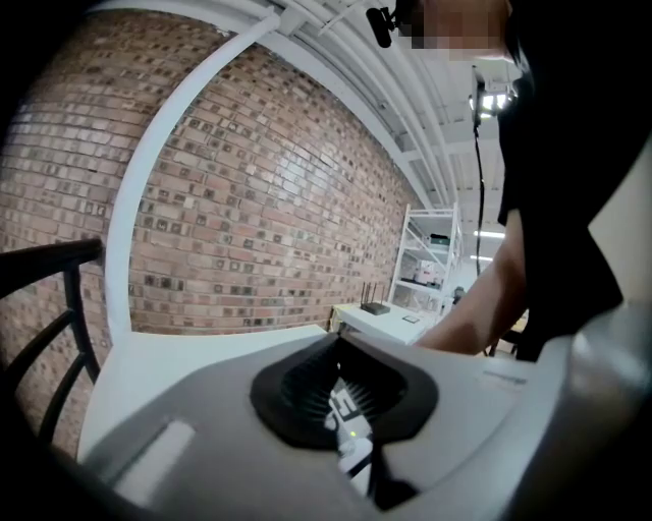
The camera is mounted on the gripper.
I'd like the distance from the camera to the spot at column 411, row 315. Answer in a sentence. From where the picture was taken, the spot at column 411, row 315 is about 1.207 m away.
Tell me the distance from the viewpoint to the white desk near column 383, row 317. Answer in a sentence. Along the camera's viewing axis, the white desk near column 383, row 317 is 1.074 m out.
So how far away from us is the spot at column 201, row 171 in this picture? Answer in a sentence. Along the camera's viewing axis, the spot at column 201, row 171 is 0.515 m out.
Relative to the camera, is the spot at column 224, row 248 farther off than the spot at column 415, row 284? No
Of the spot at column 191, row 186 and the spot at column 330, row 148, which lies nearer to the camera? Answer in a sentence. Looking at the spot at column 191, row 186 and the spot at column 330, row 148, the camera sits closer to the spot at column 191, row 186.
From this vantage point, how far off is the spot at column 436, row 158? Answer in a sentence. The range from the camera to the spot at column 436, row 158 is 1.737 m.
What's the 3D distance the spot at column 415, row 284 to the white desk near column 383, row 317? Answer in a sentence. The straight-line distance between the spot at column 415, row 284 and the white desk near column 383, row 317 is 0.789 m.
